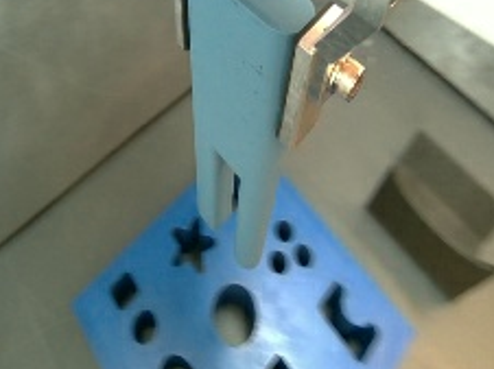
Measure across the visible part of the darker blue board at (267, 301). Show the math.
Real size ≈ 29.3 cm
Endpoints: (77, 301), (387, 301)
Apparent size = 387 - 77 = 310 px
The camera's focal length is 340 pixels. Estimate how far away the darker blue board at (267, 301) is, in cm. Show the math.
Depth = focal length · real size / apparent size = 340 · 29.3 / 310 = 32.1 cm
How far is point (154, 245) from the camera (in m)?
0.34
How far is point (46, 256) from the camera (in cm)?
37.9
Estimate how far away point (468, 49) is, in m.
0.55
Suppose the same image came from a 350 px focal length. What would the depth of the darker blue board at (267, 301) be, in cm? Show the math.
Depth = focal length · real size / apparent size = 350 · 29.3 / 310 = 33.1 cm
